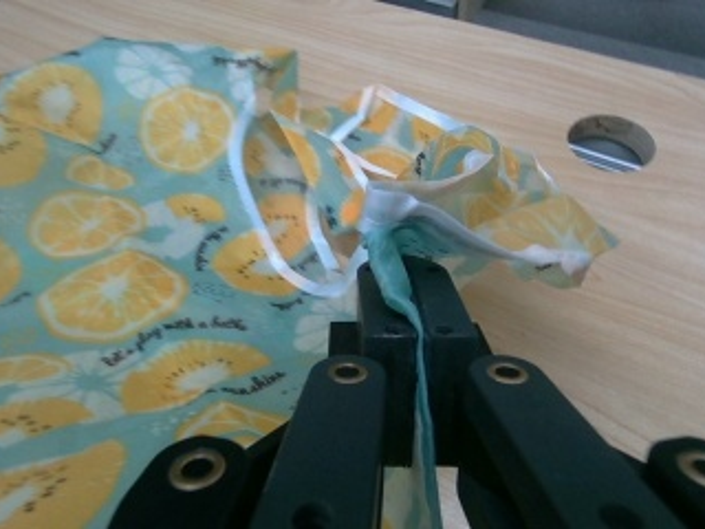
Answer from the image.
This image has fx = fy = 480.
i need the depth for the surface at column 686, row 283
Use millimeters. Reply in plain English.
The distance from the camera to the surface at column 686, row 283 is 229 mm.
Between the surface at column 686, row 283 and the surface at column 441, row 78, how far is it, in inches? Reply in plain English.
The real-world distance between the surface at column 441, row 78 and the surface at column 686, row 283 is approximately 7.9 in.
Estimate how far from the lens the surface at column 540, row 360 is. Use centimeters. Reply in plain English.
The range from the camera to the surface at column 540, row 360 is 21.4 cm.
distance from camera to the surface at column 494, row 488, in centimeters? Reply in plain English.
Seen from the camera, the surface at column 494, row 488 lies at a depth of 6.3 cm.
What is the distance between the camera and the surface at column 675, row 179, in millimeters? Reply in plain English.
The surface at column 675, row 179 sits 265 mm from the camera.
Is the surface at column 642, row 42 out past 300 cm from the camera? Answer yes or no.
no
